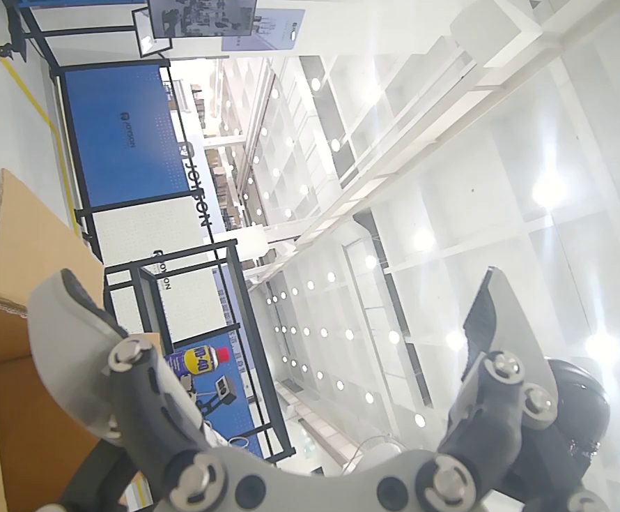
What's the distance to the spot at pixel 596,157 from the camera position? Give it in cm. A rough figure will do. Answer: It's 231 centimeters away.
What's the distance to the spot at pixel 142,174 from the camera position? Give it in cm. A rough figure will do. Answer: It's 329 centimeters away.
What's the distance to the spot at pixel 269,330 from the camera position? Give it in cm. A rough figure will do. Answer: It's 644 centimeters away.
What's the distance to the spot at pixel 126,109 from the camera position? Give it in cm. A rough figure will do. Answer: It's 332 centimeters away.
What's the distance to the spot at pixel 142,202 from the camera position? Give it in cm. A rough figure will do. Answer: It's 327 centimeters away.
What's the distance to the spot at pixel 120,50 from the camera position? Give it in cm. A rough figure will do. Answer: It's 326 centimeters away.
